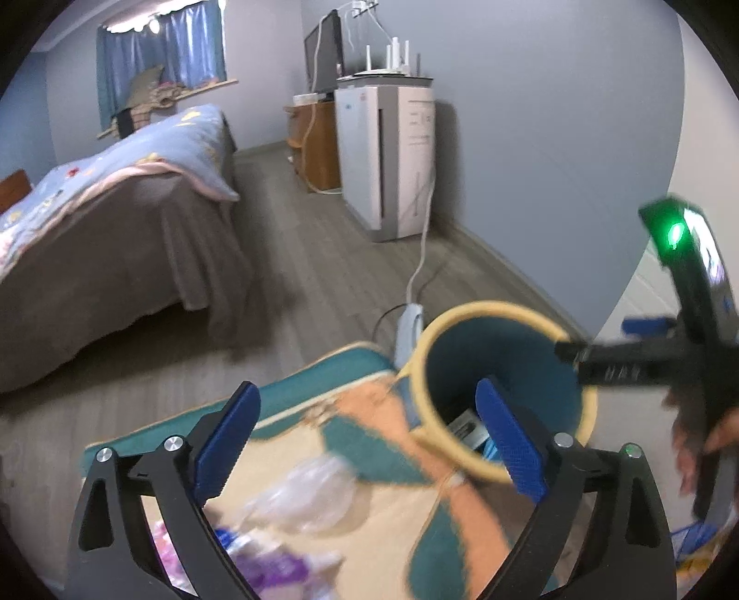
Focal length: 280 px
[INFO] the spot at (x=275, y=436) depth from viewpoint: 29.2 centimeters.
[INFO] the spot at (x=290, y=502) depth from viewpoint: 21.5 centimeters.
[INFO] the spot at (x=488, y=524) depth from viewpoint: 20.7 centimeters.
[INFO] the spot at (x=239, y=277) depth from viewpoint: 75.4 centimeters.
[INFO] the spot at (x=525, y=363) depth from viewpoint: 41.3 centimeters.
